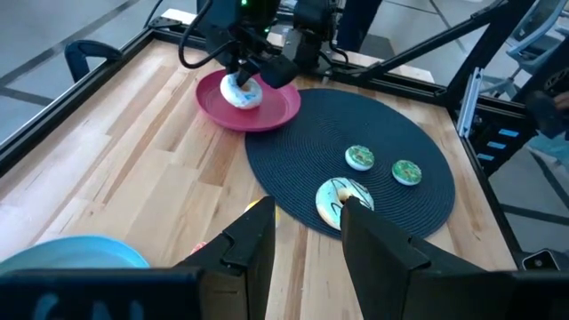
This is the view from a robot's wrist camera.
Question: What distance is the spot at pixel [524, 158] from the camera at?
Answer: 2.188 metres.

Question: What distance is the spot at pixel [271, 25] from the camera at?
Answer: 0.444 metres.

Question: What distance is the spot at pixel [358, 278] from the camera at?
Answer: 0.086 metres.

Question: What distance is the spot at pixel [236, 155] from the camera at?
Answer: 0.470 metres.

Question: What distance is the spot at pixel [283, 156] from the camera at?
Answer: 0.483 metres.

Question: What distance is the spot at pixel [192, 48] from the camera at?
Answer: 0.676 metres.

